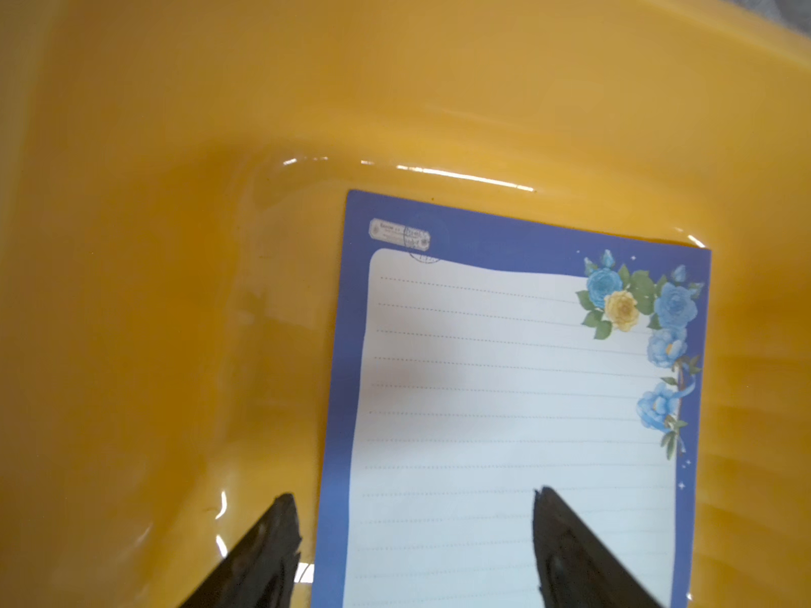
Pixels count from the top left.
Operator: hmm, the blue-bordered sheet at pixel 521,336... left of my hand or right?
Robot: Right
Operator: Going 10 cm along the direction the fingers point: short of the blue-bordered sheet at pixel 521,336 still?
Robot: No
